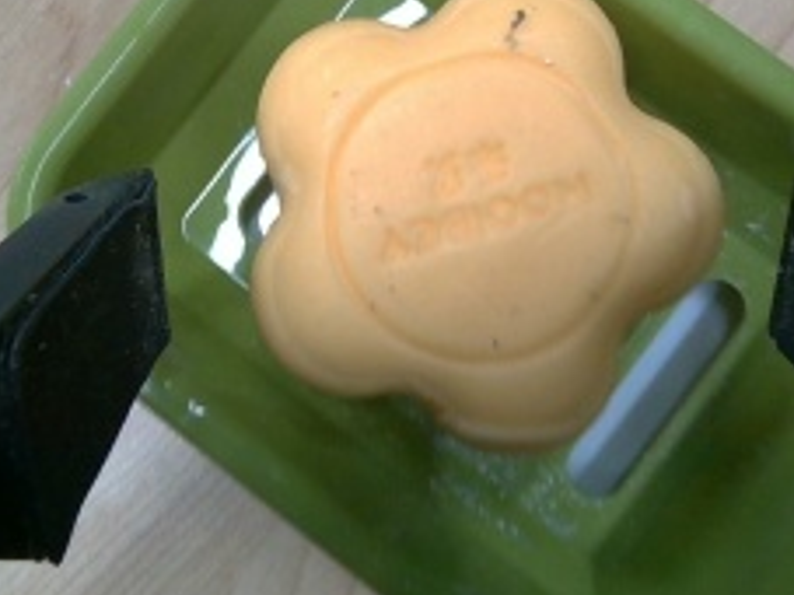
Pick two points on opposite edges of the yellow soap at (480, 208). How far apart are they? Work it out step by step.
Physical size ≈ 5.6 cm
Edge pixels: (280, 200), (721, 218)
Apparent size = √((721 - 280)² + (218 - 200)²) = 441 px
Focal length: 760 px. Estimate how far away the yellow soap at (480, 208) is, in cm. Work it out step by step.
Distance from the camera = focal length · physical size / apparent size = 760 · 5.6 / 441 = 9.7 cm
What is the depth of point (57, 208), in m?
0.085
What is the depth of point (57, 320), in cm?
7.1
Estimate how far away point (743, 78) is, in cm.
10.5
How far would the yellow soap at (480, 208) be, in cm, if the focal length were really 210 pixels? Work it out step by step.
Distance from the camera = focal length · physical size / apparent size = 210 · 5.6 / 441 = 2.7 cm
